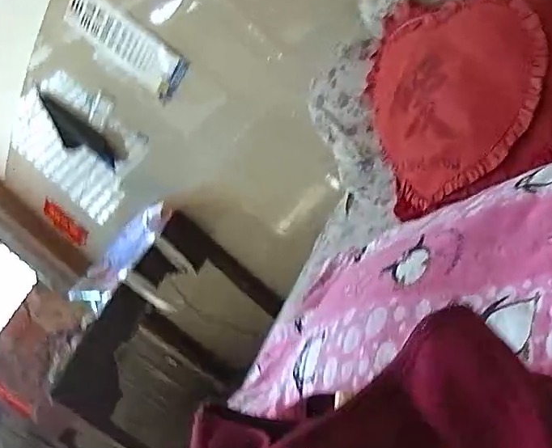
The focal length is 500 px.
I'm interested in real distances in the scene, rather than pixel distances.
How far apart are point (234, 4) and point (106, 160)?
0.87 metres

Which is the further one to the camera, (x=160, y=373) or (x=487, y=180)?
(x=160, y=373)

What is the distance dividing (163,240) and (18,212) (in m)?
1.19

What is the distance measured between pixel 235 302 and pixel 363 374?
1.80 metres

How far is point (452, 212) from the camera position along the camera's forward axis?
396 millimetres

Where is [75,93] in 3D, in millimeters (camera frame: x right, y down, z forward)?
(-786, -527, 1783)

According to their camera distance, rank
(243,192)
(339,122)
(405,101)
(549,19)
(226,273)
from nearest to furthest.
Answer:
(549,19), (405,101), (339,122), (243,192), (226,273)

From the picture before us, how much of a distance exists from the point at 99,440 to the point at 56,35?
1707 millimetres

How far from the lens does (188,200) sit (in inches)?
74.80

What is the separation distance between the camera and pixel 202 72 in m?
1.49

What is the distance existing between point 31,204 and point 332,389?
2.54 m

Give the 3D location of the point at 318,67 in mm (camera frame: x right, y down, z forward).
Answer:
(94, -426, 1313)

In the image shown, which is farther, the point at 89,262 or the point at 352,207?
the point at 89,262

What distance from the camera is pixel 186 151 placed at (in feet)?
5.70

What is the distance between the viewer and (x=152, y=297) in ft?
5.58

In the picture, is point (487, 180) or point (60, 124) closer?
point (487, 180)

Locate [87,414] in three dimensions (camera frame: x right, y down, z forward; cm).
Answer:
(-61.4, 54.0, 140.5)

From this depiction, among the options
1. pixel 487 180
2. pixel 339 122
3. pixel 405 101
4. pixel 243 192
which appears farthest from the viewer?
pixel 243 192

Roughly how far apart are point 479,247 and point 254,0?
1.16 metres

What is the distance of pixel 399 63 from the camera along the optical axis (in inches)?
28.30

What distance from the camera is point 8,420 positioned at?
6.653 ft

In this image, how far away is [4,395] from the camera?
6.410ft

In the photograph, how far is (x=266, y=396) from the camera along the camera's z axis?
52.3cm
